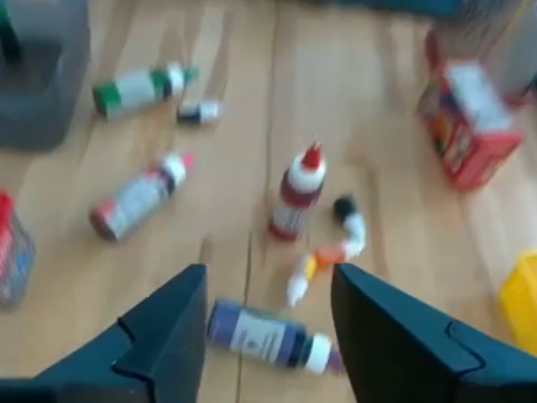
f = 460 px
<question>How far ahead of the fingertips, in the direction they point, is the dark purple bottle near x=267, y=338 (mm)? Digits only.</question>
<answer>192</answer>
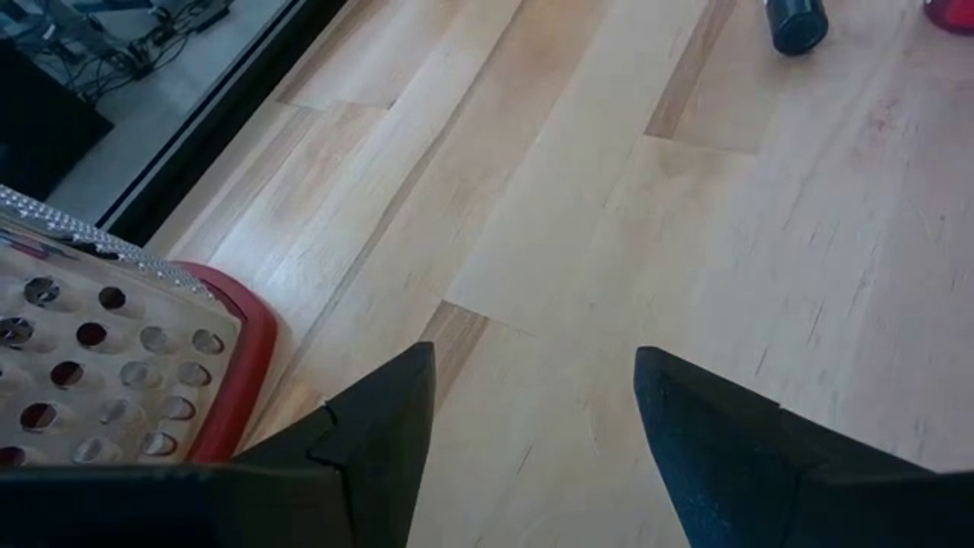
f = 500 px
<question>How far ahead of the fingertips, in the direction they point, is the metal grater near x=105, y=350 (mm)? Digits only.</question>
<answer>39</answer>
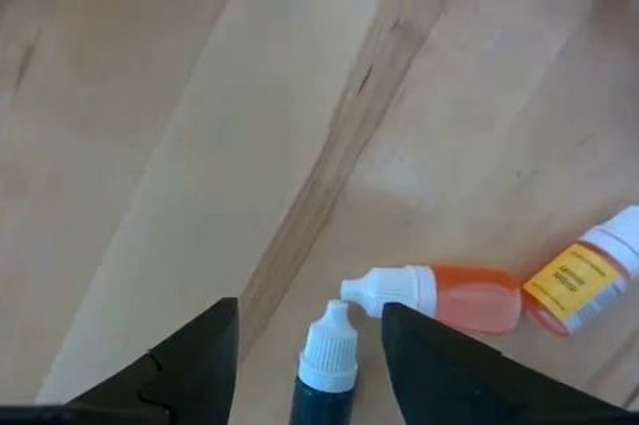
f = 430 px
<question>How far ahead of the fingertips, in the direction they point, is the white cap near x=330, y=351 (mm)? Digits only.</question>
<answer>9</answer>
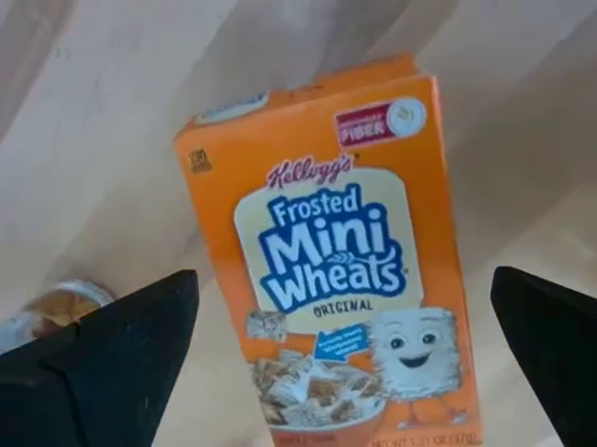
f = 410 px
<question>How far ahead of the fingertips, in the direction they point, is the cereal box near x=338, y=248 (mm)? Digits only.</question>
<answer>11</answer>
